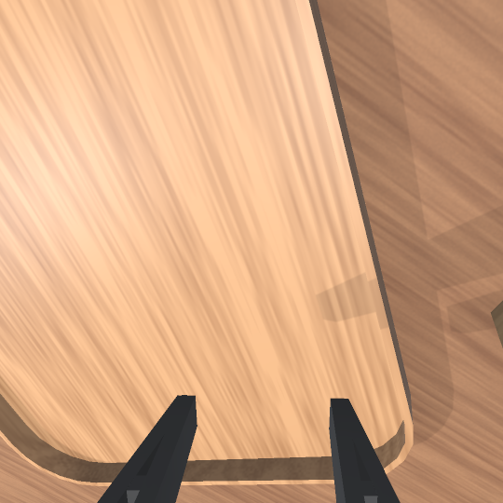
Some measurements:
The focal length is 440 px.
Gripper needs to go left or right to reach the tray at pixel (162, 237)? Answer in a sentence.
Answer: That's left.
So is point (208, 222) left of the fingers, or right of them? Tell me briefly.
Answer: My answer: left.
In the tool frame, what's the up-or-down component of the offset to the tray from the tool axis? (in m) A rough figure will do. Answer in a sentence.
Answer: Go 0.04 m up.
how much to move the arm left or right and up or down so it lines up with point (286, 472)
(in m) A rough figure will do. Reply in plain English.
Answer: 0.01 m right and 0.05 m down to line up with point (286, 472).
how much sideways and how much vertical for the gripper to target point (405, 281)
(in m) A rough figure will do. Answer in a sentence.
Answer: It needs 0.04 m right and 0.03 m up.
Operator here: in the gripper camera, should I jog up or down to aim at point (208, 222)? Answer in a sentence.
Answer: Nudge it up.
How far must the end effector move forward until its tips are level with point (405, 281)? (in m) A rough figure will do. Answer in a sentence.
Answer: I'd say 0.02 m.
